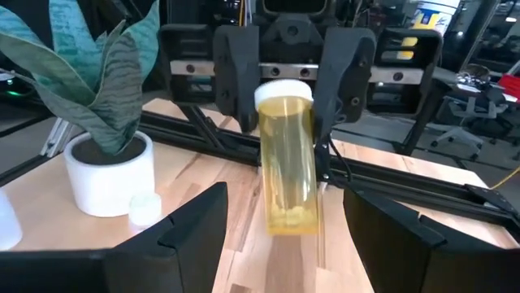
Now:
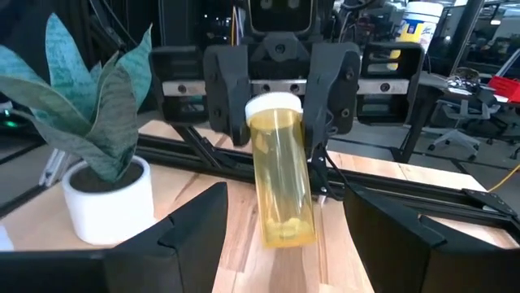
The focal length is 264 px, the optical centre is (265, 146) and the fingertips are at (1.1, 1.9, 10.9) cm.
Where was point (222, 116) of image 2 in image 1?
[229, 99]
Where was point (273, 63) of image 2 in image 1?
[284, 45]
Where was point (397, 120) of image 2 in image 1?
[407, 110]
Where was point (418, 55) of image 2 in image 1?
[435, 44]
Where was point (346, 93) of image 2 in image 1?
[358, 80]
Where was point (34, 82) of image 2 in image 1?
[37, 45]
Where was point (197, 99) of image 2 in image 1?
[204, 79]
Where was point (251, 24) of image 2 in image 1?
[263, 4]
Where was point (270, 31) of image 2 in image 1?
[283, 11]
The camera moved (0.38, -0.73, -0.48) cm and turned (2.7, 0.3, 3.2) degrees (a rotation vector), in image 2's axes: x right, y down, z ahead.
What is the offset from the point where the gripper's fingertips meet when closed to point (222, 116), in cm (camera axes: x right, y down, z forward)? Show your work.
In image 1: (229, 99)
Lens distortion: small
Without the rotation = (229, 99) rotated by (-2.7, -0.3, -3.2) degrees = (226, 114)
Parallax in x = 226 - 222 = 4 px, too small to triangulate
Depth ~ 18.3 cm
Right of the camera = (x - centre x) * depth / focal length = (222 - 265) * 18.3 / 264 = -3.0 cm
Down from the camera = (y - centre y) * depth / focal length = (116 - 146) * 18.3 / 264 = -2.1 cm
Offset = (right, down, depth) - fingertips = (-3.0, -2.1, 18.3) - (1.1, 1.9, 10.9) = (-4.1, -4.0, 7.4) cm
Would closing now pinch that exact spot? no
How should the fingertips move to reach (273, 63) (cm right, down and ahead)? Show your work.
In image 1: (284, 45)
Lens distortion: small
Without the rotation = (284, 45) rotated by (-2.7, -0.3, -3.2) degrees = (277, 58)
Parallax in y = 58 - 63 = -5 px, too small to triangulate
Depth ~ 18.8 cm
Right of the camera = (x - centre x) * depth / focal length = (273 - 265) * 18.8 / 264 = 0.6 cm
Down from the camera = (y - centre y) * depth / focal length = (63 - 146) * 18.8 / 264 = -5.9 cm
Offset = (right, down, depth) - fingertips = (0.6, -5.9, 18.8) - (1.1, 1.9, 10.9) = (-0.5, -7.8, 7.9) cm
Would closing now pinch that exact spot? no
